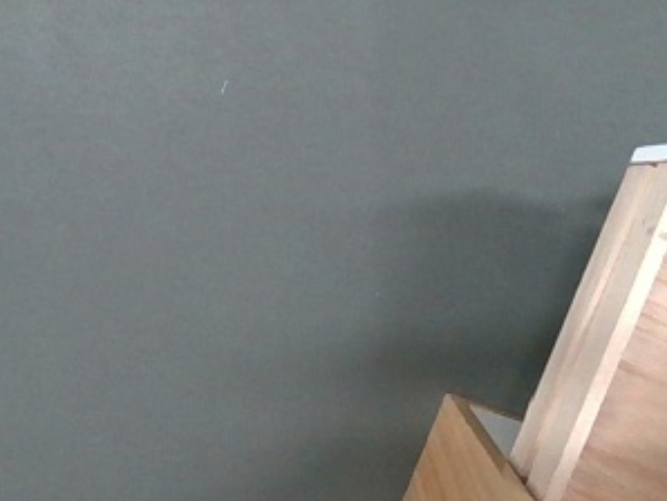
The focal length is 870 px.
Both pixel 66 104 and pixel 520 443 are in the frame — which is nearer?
pixel 520 443

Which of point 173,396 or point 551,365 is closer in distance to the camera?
point 551,365

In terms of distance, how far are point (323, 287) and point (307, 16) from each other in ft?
0.57

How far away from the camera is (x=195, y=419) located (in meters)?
0.60

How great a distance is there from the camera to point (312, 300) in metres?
0.59

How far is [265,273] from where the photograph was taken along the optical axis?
0.58 m

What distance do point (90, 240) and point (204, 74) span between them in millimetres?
133

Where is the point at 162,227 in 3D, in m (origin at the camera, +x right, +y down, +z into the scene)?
(-0.115, -0.015, 0.575)

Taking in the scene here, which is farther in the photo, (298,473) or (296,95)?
(298,473)

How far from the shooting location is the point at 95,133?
0.56 m

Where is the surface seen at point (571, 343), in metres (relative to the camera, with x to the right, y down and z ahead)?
(0.125, 0.050, 0.466)

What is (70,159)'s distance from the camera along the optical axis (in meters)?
0.56

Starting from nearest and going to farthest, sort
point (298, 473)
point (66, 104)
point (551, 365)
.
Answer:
point (551, 365) < point (66, 104) < point (298, 473)

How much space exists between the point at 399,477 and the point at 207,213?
23.0cm

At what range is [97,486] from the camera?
59.8cm

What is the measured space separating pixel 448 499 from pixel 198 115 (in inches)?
11.37

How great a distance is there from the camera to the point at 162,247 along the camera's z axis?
0.58 meters

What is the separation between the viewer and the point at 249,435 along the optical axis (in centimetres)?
60.0

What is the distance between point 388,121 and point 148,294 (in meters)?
0.20

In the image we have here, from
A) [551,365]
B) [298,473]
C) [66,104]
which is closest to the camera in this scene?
[551,365]

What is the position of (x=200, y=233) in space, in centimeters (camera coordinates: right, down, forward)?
(-9.0, -1.1, 57.7)

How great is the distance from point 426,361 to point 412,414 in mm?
40

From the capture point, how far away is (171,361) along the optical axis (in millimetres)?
589
